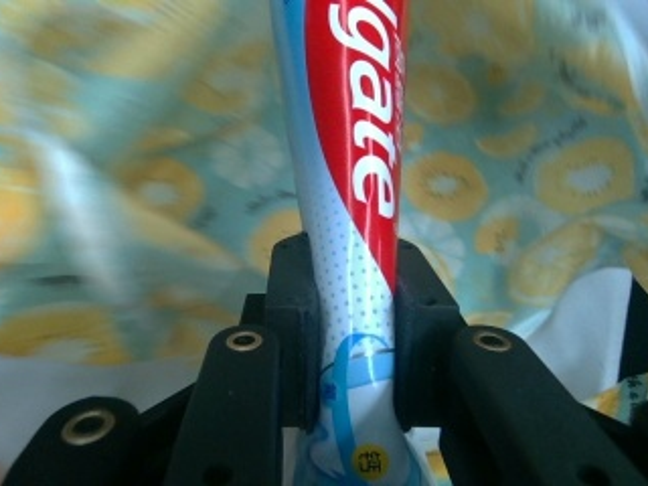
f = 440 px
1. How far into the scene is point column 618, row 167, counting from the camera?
25.3 centimetres or so.
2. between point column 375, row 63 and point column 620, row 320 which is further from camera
Point column 620, row 320 sits farther back.
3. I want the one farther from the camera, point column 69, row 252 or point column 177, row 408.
That would be point column 69, row 252.
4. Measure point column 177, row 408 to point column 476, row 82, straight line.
Looks like 28.5 centimetres.
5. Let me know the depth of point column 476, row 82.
The camera is 28.9 centimetres from point column 476, row 82.
